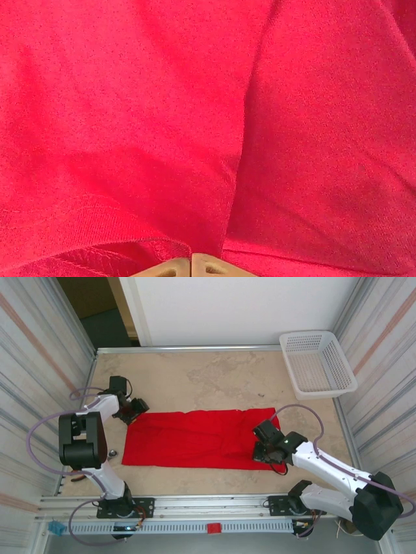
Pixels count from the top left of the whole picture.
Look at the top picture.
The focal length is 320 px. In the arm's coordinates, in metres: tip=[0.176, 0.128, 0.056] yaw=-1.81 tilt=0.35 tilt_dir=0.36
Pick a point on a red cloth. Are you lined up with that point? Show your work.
Red cloth: pixel (136, 112)
Where the gripper would land: (207, 234)
Offset right in the image: about -0.029 m
Offset up in the image: about 0.046 m
Image right, in the arm's axes = (cos(yaw), sin(yaw)) = (cos(-1.81), sin(-1.81)) = (-0.237, -0.972)
Image up, in the arm's axes = (-sin(yaw), cos(yaw)) = (0.972, -0.237)
Move = offset right * image right + offset up * image up = -0.029 * (-0.237, -0.972) + 0.046 * (0.972, -0.237) = (0.052, 0.017) m
Target = tip + move = (0.176, 0.128) + (0.052, 0.017) = (0.228, 0.145) m
Length of the move = sqrt(0.052^2 + 0.017^2) = 0.055 m
Lined up (within 0.02 m)? 0.055 >= 0.02, so no
